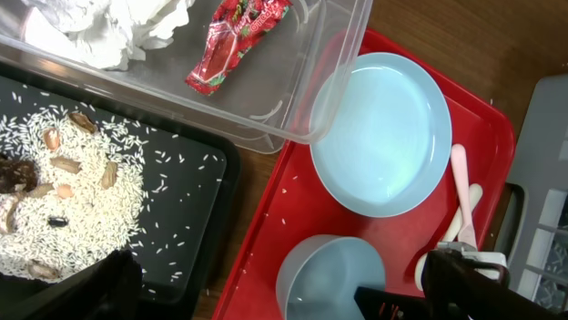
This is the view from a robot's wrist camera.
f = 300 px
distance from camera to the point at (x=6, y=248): 0.252 metres
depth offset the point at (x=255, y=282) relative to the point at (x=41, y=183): 0.059 metres
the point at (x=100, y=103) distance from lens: 0.270 metres
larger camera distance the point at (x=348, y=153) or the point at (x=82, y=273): The point at (x=348, y=153)
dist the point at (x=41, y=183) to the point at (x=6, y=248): 0.062 metres
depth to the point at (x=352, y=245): 0.309 metres
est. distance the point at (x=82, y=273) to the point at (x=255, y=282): 0.264 metres
